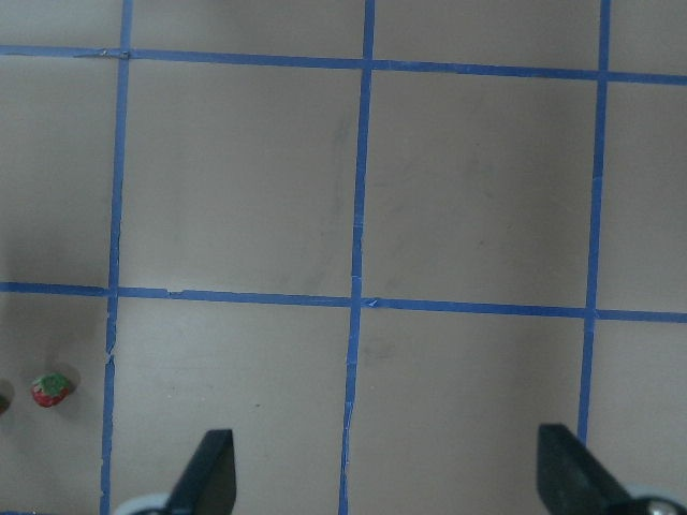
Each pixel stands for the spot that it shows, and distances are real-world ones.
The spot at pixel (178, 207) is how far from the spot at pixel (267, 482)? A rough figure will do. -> 29 cm
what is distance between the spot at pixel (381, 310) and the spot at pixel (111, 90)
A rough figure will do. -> 35 cm
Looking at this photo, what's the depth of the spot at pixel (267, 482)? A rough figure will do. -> 51 cm
